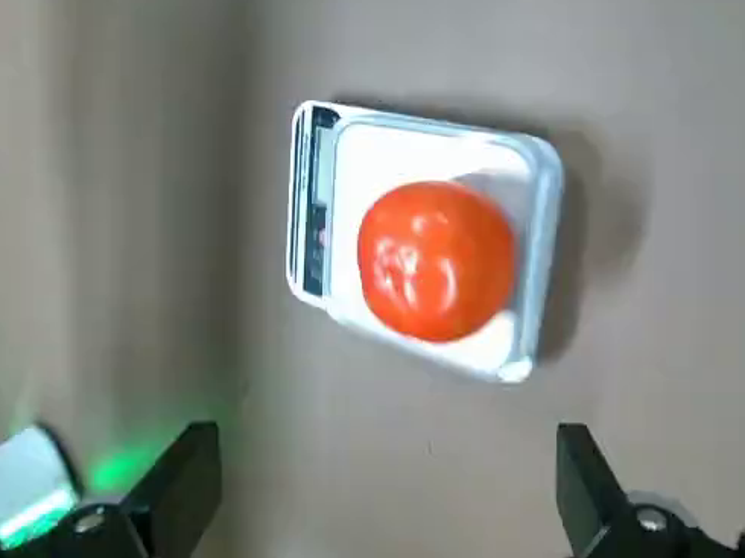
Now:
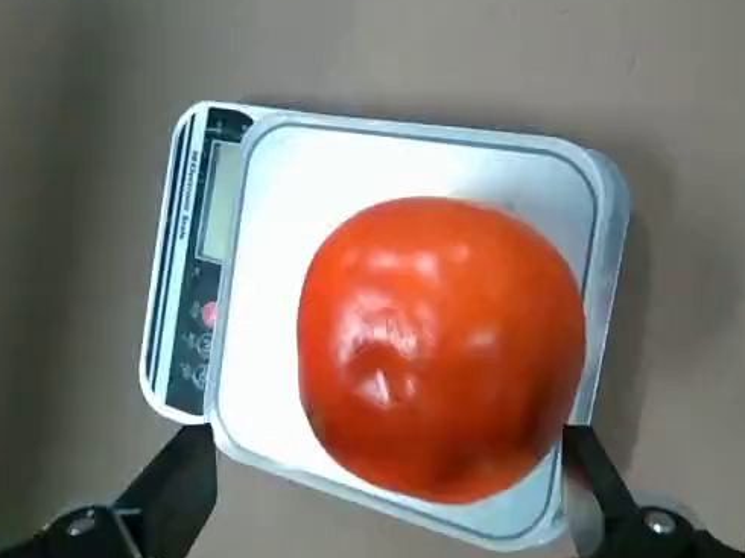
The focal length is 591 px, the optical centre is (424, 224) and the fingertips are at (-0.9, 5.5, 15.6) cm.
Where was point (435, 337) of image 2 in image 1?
[420, 263]
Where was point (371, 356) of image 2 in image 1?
[389, 272]
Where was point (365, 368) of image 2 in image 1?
[386, 278]
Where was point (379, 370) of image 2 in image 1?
[392, 279]
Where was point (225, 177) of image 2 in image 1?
[326, 151]
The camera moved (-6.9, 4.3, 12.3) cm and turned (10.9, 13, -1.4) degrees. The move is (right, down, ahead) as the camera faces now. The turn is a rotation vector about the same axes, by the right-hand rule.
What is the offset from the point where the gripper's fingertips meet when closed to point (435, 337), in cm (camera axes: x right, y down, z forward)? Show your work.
Same point in image 1: (420, 263)
Lens distortion: small
With the camera's turn undone = (420, 263) rotated by (-10.9, -13, 1.4) degrees = (278, 380)
Parallax in x = 278 - 435 = -157 px
Pixels from centre = 278 - 424 = -146 px
Depth = (focal length · move right - pixels from centre · move ahead) / parallax = (591 · (-6.9) - (-146) · 12.3) / (-157) = (-4077.9 - (-1795.8)) / (-157) = -2282.1 / (-157) = 14.5 cm
Right of the camera = (x - centre x) · depth / focal length = (435 - 424) · 14.5 / 591 = 0.3 cm
Down from the camera = (y - centre y) · depth / focal length = (337 - 224) · 14.5 / 591 = 2.8 cm
Offset = (right, down, depth) - fingertips = (0.3, 2.8, 14.5) - (-0.9, 5.5, 15.6) = (1.2, -2.7, -1.1) cm
If I closed now, would that point be between the fingertips? no
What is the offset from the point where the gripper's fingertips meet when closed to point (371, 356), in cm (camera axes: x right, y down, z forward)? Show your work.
Same point in image 1: (389, 272)
Lens distortion: small
With the camera's turn undone = (389, 272) rotated by (-10.9, -13, 1.4) degrees = (243, 391)
Parallax in x = 243 - 371 = -128 px
Pixels from centre = 243 - 424 = -181 px
Depth = (focal length · move right - pixels from centre · move ahead) / parallax = (591 · (-6.9) - (-181) · 12.3) / (-128) = (-4077.9 - (-2226.3)) / (-128) = -1851.6 / (-128) = 14.5 cm
Right of the camera = (x - centre x) · depth / focal length = (371 - 424) · 14.5 / 591 = -1.3 cm
Down from the camera = (y - centre y) · depth / focal length = (356 - 224) · 14.5 / 591 = 3.2 cm
Offset = (right, down, depth) - fingertips = (-1.3, 3.2, 14.5) - (-0.9, 5.5, 15.6) = (-0.4, -2.3, -1.1) cm
If I closed now, would that point be between the fingertips? no
